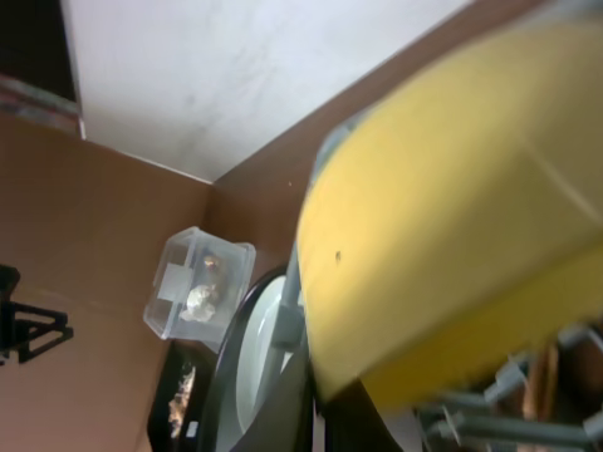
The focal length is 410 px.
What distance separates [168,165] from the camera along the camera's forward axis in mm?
1147

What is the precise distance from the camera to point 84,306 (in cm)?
109.4

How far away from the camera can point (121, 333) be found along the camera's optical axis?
112.8 cm

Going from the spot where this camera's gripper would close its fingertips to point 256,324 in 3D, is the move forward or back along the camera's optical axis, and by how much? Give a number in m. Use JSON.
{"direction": "forward", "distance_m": 0.467}

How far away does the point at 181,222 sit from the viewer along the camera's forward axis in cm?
123.0

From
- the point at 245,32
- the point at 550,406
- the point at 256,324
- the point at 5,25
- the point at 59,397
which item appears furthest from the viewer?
the point at 59,397

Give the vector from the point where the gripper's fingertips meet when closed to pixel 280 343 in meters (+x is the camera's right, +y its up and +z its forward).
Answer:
(-0.017, -0.049, 0.196)

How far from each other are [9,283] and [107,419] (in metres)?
0.68

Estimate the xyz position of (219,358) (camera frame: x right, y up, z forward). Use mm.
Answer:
(-130, -210, 651)

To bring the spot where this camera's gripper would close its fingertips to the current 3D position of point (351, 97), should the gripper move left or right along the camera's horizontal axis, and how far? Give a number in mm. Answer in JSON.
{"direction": "right", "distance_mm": 65}

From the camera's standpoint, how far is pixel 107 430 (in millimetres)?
1101

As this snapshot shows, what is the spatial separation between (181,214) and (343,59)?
84.6 cm

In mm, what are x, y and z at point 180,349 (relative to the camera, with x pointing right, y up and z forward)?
(-264, -270, 895)

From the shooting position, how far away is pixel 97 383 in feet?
3.60

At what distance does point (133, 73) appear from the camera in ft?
2.18

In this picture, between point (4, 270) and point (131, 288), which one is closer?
point (4, 270)

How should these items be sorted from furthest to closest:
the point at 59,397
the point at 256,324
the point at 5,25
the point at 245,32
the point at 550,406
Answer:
the point at 59,397, the point at 5,25, the point at 256,324, the point at 245,32, the point at 550,406

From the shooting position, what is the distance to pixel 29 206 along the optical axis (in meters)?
1.05

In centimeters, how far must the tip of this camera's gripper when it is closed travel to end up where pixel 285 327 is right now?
20.3

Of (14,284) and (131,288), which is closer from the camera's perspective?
(14,284)

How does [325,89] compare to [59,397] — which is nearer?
[325,89]

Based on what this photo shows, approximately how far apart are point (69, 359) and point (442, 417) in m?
1.10

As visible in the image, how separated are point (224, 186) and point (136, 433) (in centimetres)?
72.6

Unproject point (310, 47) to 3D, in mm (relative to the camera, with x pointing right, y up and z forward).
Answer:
(12, 222, 503)

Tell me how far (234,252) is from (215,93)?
27.6 cm

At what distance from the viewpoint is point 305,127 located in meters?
0.67

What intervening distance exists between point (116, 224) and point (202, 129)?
489mm
